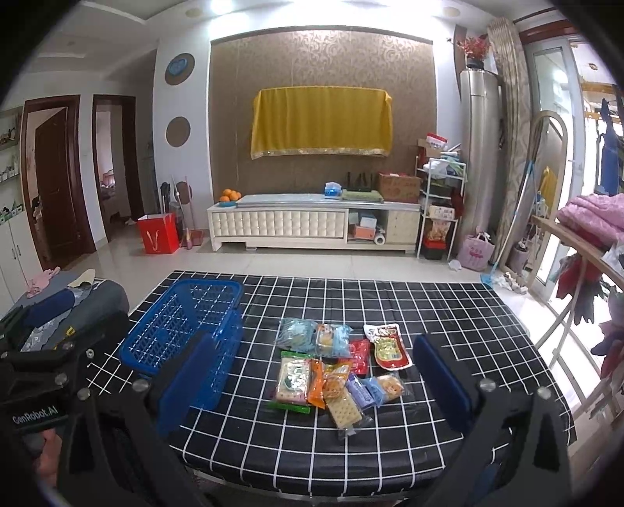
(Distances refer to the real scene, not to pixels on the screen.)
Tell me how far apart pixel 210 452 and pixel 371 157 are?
2.144 m

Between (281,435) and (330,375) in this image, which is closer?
(281,435)

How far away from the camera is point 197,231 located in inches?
87.79

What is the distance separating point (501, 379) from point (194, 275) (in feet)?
3.101

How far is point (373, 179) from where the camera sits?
1.972 metres

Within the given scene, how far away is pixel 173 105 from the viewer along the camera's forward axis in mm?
1690

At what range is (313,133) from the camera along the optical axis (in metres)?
1.775

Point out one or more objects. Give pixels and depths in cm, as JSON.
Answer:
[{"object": "snacks", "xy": [335, 367], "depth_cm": 43.2}, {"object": "orange packet", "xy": [317, 384], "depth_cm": 37.5}, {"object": "green-edged cracker packet", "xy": [293, 380], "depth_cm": 39.0}]

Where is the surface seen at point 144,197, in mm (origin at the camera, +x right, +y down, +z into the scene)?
(-2623, -1056, 2952)

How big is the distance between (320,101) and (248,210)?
1.098 m

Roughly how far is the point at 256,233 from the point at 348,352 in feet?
5.304

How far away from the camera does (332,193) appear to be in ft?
5.934

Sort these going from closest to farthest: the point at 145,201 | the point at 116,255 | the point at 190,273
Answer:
1. the point at 190,273
2. the point at 116,255
3. the point at 145,201

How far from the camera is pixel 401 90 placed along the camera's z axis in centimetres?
157.3

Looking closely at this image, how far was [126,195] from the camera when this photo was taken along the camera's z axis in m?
2.948

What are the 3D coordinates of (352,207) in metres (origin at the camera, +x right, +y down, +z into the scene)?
(0.302, -0.435, 1.762)

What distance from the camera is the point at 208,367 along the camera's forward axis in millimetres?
98

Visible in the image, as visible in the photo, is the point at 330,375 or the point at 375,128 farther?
the point at 375,128
